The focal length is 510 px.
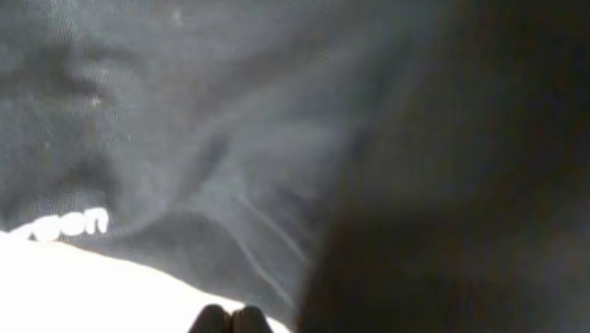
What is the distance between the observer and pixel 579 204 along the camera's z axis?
12.8 centimetres

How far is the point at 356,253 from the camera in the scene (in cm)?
15.0

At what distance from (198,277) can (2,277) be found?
0.121 metres

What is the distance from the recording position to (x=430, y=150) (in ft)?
0.437

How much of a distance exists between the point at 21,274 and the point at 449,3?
8.21 inches

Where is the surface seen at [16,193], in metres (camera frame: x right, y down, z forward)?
(-0.091, 0.009, 0.156)

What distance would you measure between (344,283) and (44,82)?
0.364 feet

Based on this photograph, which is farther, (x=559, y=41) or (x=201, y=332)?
(x=559, y=41)

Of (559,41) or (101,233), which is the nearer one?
(559,41)

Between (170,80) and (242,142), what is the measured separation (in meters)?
0.028

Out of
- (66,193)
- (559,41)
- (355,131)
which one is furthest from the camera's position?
(66,193)

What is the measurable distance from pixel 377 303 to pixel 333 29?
8.0 centimetres

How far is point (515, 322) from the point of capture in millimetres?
145

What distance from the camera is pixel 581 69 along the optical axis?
0.383 ft

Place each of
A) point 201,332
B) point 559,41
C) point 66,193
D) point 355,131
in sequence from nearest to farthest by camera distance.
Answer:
point 201,332 < point 559,41 < point 355,131 < point 66,193

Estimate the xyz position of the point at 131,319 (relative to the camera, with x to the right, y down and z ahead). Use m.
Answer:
(-0.068, 0.063, 0.206)

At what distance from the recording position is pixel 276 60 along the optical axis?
0.134m

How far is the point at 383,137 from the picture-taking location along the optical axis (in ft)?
0.445

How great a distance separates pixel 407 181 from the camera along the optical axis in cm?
13.8

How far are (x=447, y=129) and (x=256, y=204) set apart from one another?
0.058m

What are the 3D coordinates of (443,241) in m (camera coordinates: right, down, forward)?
(0.039, 0.020, 0.142)

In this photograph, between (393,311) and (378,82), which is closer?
(378,82)

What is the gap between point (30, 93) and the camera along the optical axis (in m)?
0.151
